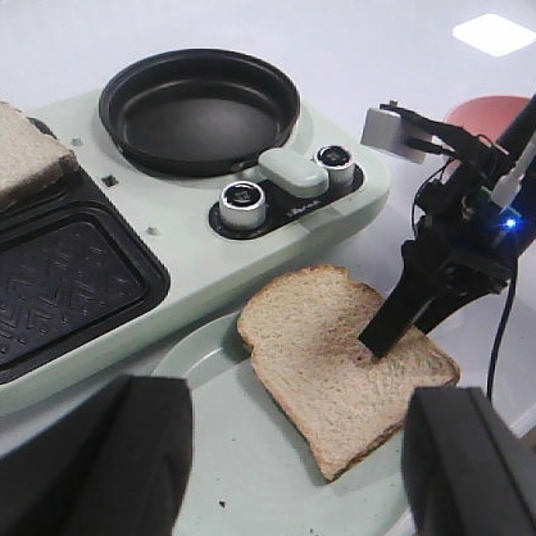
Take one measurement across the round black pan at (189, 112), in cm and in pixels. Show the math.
Actual span ≈ 16.1 cm
Edge pixels: (100, 112), (298, 112)
Span in the image = 298 - 100 = 198 px
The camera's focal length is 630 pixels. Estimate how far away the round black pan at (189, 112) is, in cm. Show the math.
Depth = focal length × actual span / span in the image = 630 × 16.1 / 198 = 51.2 cm
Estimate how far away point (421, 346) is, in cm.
41.7
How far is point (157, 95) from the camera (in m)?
0.569
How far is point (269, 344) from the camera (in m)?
0.425
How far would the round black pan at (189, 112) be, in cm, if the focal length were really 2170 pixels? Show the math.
Depth = focal length × actual span / span in the image = 2170 × 16.1 / 198 = 176.4 cm
